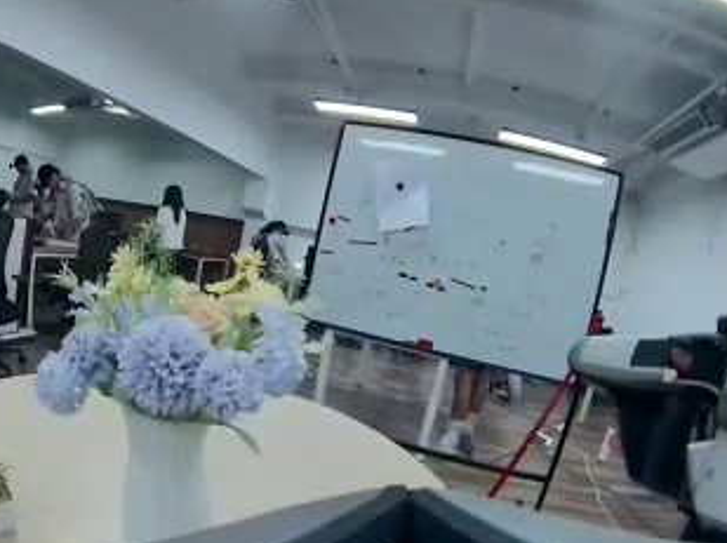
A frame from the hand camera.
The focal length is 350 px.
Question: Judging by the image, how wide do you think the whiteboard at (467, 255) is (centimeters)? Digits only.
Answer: 115.9

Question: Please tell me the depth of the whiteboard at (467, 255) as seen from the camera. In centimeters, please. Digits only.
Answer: 135.7

